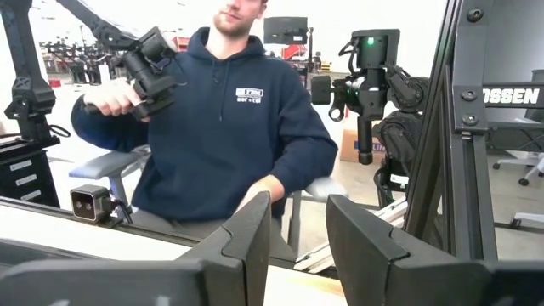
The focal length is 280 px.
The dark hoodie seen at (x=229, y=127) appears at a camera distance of 56.5 centimetres.
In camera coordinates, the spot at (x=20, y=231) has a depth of 39.9 centimetres.
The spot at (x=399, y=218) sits 30.3 centimetres from the camera.
